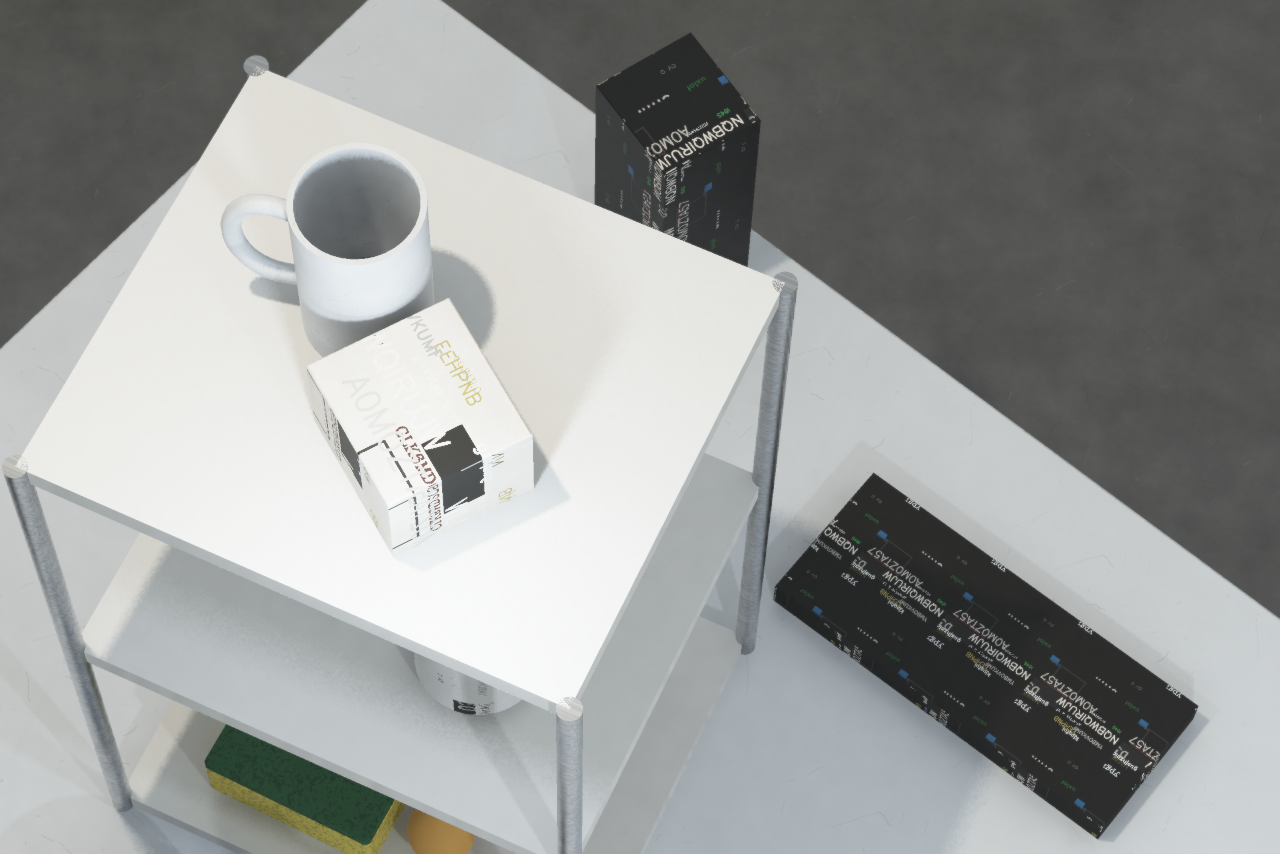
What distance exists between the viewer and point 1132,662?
7.046ft

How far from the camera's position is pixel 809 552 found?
7.140 ft

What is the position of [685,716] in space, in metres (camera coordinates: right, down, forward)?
(0.027, 0.174, 2.137)

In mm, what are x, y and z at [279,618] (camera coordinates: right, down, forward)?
(-194, 103, 1918)

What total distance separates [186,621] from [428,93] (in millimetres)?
546

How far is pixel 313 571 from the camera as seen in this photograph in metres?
1.69

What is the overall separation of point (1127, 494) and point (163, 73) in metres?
0.90

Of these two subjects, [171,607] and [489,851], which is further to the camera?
[489,851]

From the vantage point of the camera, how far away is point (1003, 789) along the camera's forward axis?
2.13m

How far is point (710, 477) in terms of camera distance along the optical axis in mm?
1960

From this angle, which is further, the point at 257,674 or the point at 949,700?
the point at 949,700

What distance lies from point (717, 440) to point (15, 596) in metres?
0.44

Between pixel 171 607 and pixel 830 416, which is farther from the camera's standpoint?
pixel 830 416

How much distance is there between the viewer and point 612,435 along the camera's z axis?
1.72 m

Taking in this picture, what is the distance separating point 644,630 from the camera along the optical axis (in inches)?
75.54

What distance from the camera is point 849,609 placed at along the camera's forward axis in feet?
7.09

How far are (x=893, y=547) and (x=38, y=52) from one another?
1.20 m
